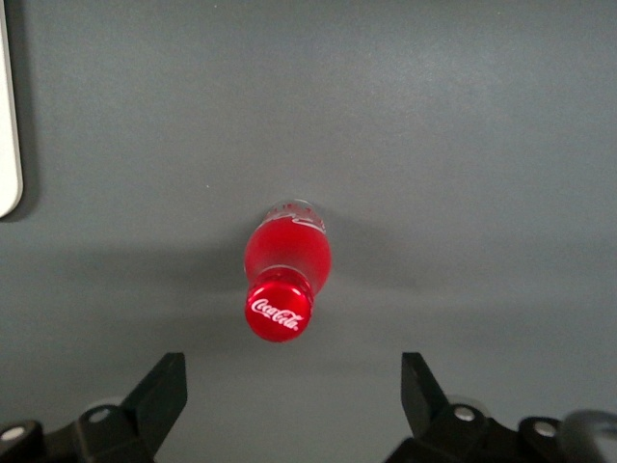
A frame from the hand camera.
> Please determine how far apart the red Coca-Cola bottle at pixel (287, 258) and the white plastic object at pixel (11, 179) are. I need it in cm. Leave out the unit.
27.7
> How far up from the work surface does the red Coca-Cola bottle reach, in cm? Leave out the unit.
18.8
